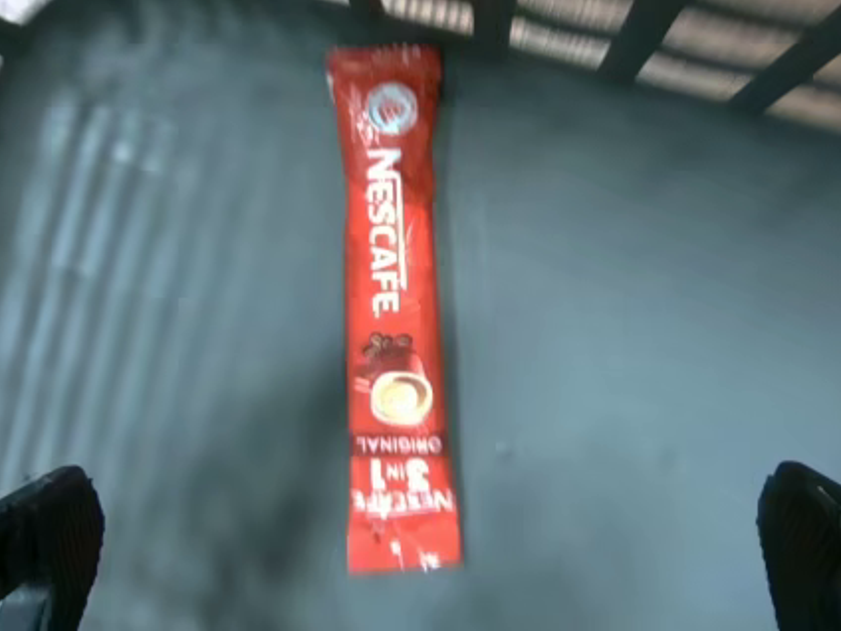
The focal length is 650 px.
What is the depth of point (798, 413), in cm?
19.1
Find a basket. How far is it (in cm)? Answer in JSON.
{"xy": [68, 122], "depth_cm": 20.6}
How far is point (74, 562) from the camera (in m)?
0.086
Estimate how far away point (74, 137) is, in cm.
20.7
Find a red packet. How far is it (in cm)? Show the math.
Pixel: (385, 78)
Edges: (385, 48), (405, 568)
Apparent size = sqrt((405 - 385)^2 + (568 - 48)^2) = 520 px
True size: about 15.7 cm
Distance = focal length * true size / apparent size = 650 * 15.7 / 520 = 19.6 cm
